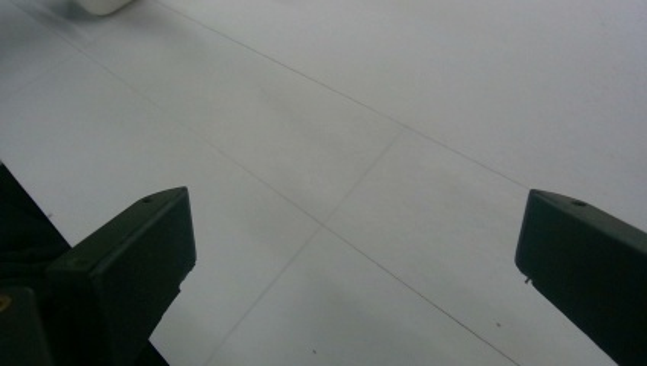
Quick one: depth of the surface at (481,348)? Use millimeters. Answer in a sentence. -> In this image, the depth of the surface at (481,348) is roughly 163 mm.
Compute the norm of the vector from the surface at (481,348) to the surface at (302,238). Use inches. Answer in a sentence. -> Taking depth into account, the surface at (481,348) and the surface at (302,238) are 4.3 in apart.
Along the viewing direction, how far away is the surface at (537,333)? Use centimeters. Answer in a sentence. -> Looking through the camera, the surface at (537,333) is about 16.3 cm away.
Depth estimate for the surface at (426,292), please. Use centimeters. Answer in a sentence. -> Along the camera's viewing axis, the surface at (426,292) is 17.9 cm out.
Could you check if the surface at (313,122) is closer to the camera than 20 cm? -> nope
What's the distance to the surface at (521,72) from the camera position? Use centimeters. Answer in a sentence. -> The surface at (521,72) appears at a camera distance of 24.9 cm.
